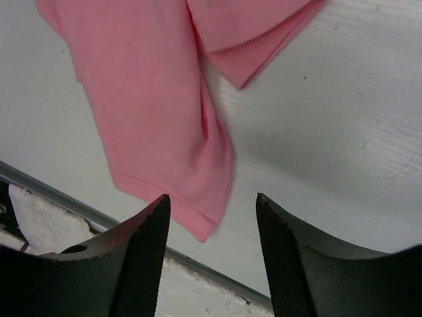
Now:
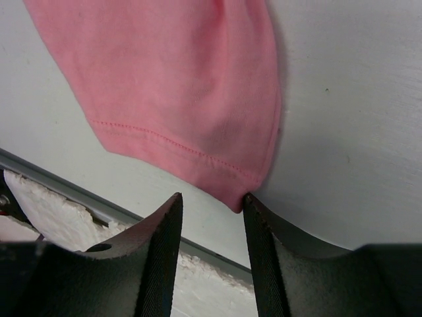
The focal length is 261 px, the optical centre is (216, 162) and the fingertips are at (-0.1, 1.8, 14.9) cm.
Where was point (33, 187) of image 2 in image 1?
[37, 199]
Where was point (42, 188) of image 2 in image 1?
[45, 201]
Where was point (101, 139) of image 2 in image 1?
[115, 181]
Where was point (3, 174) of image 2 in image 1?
[8, 187]
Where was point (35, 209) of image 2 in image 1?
[32, 218]
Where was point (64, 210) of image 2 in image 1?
[64, 220]
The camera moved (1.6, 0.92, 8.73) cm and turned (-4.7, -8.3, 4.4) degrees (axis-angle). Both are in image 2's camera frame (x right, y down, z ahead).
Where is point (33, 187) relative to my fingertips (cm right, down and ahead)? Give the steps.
Match in image 1: (37, 199)
Lens distortion: small
Without the rotation = (37, 199) rotated by (4.7, 8.3, -4.4) degrees = (91, 186)
Shift in x = 91 - 33 = 58 px
Pixels from centre = 91 - 216 = -125 px
Depth = (focal length * move right - pixels from centre * move ahead) / shift = (261 * 1.6 - (-125) * 8.73) / 58 = (417.6 - (-1091.25)) / 58 = 1508.85 / 58 = 26.0 cm
Right of the camera ≈ -18.6 cm
Down from the camera ≈ 2.5 cm
From the fingertips = (right, down, depth) - fingertips = (-18.6, 2.5, 26.0) - (-0.1, 1.8, 14.9) = (-18.5, 0.7, 11.1) cm
If I closed now, would that point be between the fingertips? no
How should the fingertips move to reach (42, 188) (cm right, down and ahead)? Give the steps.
Match in image 1: (45, 201)
Lens distortion: small
Without the rotation = (45, 201) rotated by (4.7, 8.3, -4.4) degrees = (98, 188)
Shift in x = 98 - 42 = 56 px
Pixels from centre = 98 - 216 = -118 px
Depth = (focal length * move right - pixels from centre * move ahead) / shift = (261 * 1.6 - (-118) * 8.73) / 56 = (417.6 - (-1030.14)) / 56 = 1447.74 / 56 = 25.9 cm
Right of the camera ≈ -17.5 cm
Down from the camera ≈ 2.6 cm
From the fingertips = (right, down, depth) - fingertips = (-17.5, 2.6, 25.9) - (-0.1, 1.8, 14.9) = (-17.4, 0.8, 11.0) cm
If I closed now, would that point be between the fingertips? no
